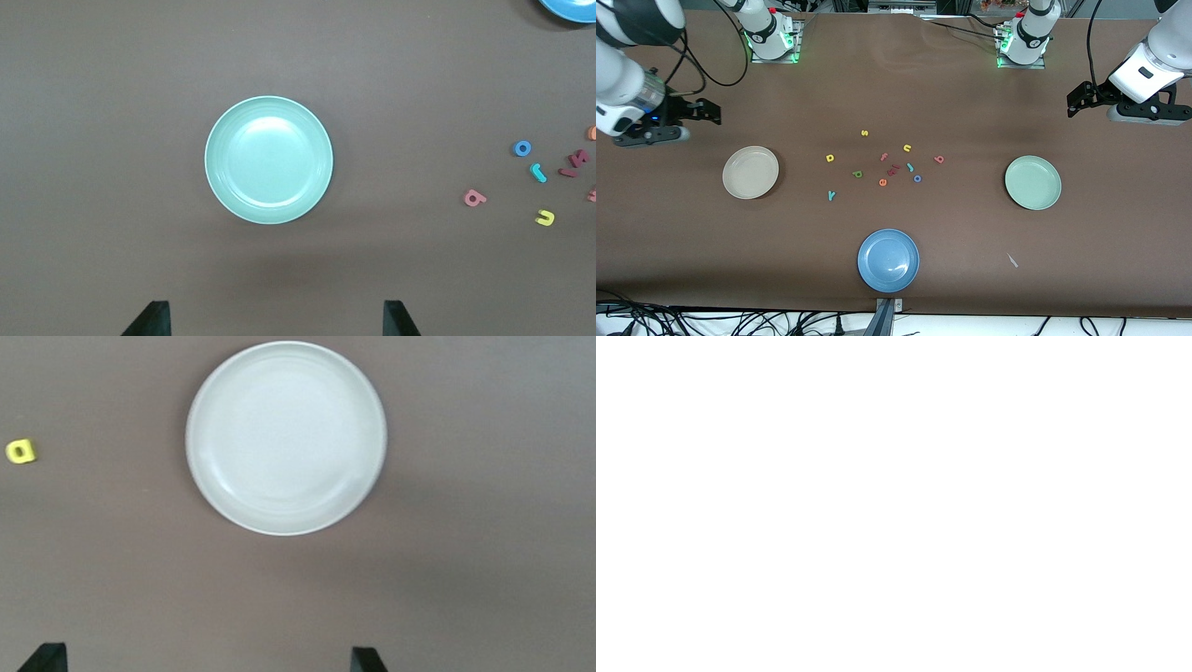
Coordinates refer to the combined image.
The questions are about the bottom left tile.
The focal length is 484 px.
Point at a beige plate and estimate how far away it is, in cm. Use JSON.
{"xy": [287, 437], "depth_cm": 50.4}
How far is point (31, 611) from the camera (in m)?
0.567
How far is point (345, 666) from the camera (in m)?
0.581
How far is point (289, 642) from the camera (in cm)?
57.4
